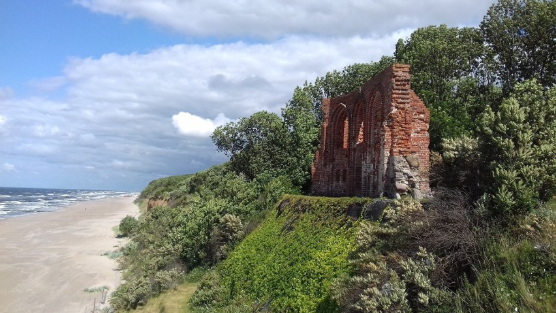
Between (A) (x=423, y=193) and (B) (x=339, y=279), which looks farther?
(A) (x=423, y=193)

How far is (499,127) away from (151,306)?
15.2 metres

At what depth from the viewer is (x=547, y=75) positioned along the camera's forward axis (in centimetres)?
2125

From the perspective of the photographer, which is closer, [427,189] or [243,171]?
[427,189]

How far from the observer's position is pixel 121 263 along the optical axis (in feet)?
95.0

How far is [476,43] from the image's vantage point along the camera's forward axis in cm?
2384

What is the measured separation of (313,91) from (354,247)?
23.0 meters

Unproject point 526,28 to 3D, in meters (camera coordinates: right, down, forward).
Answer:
(13.86, -7.14, 22.02)

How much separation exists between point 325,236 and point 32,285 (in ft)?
70.3

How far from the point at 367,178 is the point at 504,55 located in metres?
13.3

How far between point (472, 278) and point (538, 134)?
140 inches

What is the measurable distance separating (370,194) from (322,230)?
451 centimetres

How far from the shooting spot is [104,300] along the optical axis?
68.9 ft

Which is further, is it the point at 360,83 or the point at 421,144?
the point at 360,83

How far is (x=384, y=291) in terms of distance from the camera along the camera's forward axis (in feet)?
24.0

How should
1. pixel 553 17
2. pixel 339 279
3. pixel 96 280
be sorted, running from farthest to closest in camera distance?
1. pixel 96 280
2. pixel 553 17
3. pixel 339 279

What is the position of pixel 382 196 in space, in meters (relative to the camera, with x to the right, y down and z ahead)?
(3.58, 1.37, 13.55)

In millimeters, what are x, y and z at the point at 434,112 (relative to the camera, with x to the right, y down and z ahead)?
(7571, -2118, 19109)

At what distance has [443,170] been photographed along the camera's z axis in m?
12.5

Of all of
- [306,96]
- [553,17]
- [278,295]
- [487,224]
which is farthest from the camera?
[306,96]

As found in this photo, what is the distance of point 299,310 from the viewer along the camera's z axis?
10.4 m

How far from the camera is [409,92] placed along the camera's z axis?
44.5 feet

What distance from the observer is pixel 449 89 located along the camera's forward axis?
894 inches
